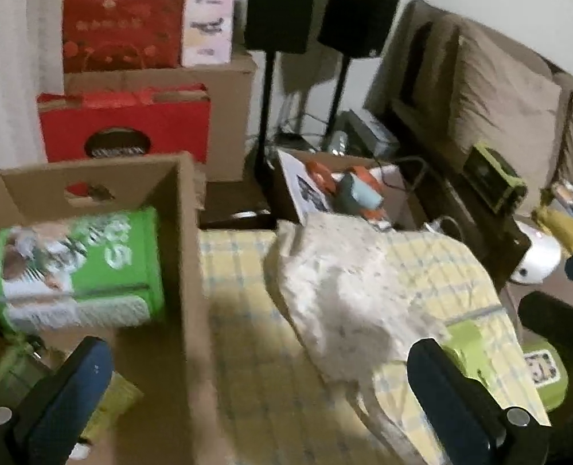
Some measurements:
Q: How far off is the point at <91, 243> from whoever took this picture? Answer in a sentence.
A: It's about 0.231 m away.
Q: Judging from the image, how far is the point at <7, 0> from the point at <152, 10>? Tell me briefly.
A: Looks like 0.297 m.
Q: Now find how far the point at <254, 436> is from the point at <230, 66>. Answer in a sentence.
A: The distance is about 0.621 m.
